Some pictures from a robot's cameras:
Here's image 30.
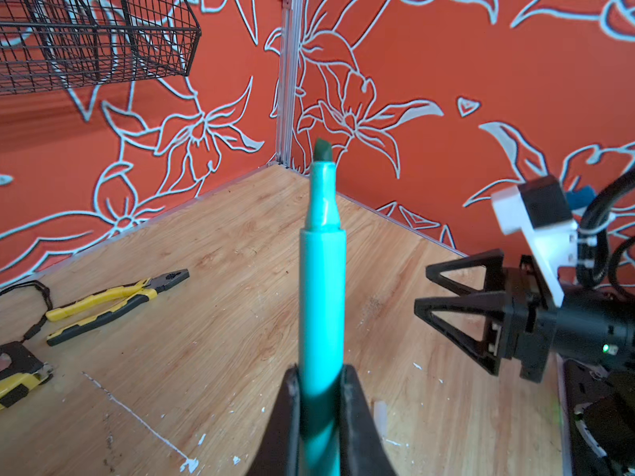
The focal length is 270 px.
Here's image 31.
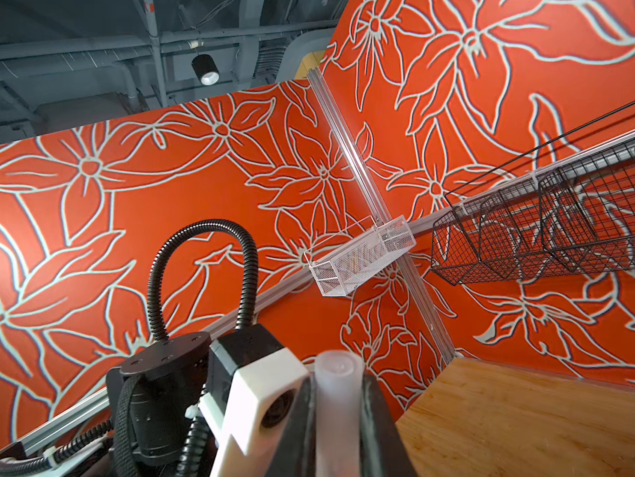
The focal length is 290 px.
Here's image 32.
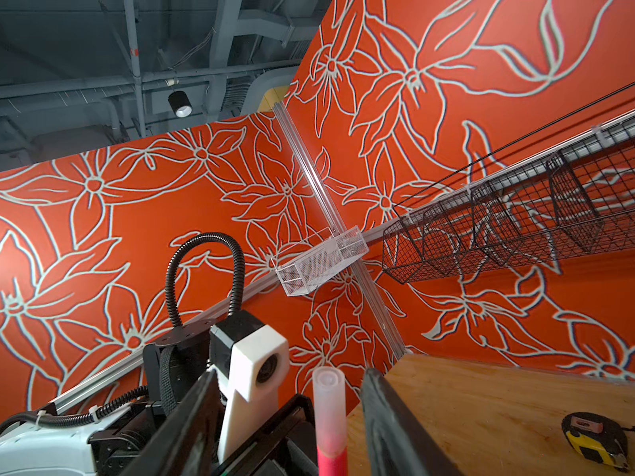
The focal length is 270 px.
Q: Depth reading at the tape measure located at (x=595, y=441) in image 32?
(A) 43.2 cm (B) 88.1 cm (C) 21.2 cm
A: A
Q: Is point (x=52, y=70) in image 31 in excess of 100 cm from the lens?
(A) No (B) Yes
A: B
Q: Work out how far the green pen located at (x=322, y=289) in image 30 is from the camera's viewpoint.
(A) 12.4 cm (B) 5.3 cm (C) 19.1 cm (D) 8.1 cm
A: D
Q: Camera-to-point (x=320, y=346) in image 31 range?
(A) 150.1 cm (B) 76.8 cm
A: B
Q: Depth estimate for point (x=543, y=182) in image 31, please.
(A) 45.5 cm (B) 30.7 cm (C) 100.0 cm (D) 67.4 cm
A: A
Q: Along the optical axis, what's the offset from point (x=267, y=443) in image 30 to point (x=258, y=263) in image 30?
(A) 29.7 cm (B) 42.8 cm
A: B
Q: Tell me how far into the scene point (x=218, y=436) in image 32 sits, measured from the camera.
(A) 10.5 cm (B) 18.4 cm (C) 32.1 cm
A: B
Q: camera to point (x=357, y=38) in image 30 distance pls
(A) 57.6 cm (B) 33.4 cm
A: A
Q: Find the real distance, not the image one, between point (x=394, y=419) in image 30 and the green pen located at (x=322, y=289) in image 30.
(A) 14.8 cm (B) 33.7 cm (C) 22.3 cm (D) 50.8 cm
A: B
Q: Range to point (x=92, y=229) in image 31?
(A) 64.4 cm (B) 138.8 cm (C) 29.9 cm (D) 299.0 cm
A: A
